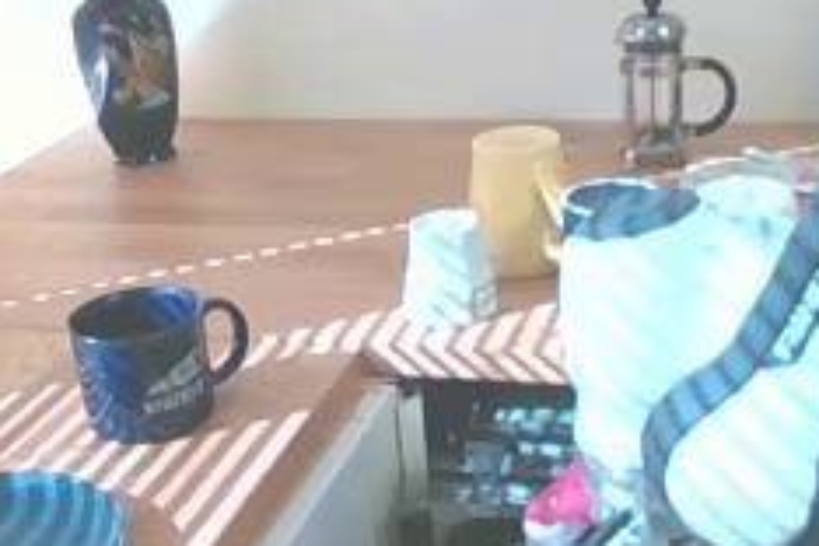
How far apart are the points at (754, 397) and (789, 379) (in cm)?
1.7
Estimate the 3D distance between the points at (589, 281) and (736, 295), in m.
0.073
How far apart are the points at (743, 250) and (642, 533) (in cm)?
16.7
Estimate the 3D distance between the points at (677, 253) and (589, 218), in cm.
5.4
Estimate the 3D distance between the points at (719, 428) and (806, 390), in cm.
4.2
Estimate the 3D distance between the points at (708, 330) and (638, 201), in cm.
7.5
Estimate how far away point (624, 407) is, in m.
0.716
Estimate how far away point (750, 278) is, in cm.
68.5
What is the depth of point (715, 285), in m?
0.691
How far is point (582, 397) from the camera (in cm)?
73.7
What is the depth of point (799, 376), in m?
0.584
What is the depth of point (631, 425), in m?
0.721
